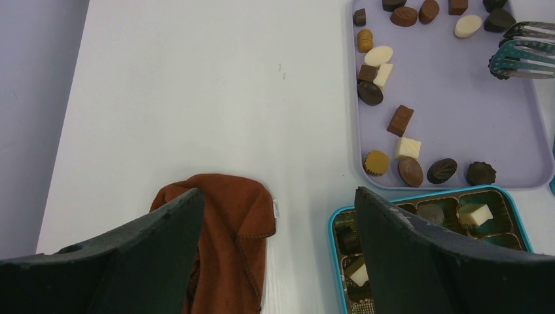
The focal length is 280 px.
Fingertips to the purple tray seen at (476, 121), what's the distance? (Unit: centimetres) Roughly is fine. I'd put it at 33 cm.
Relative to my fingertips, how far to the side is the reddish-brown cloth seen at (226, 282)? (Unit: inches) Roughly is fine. Roughly 2 in left for the reddish-brown cloth seen at (226, 282).
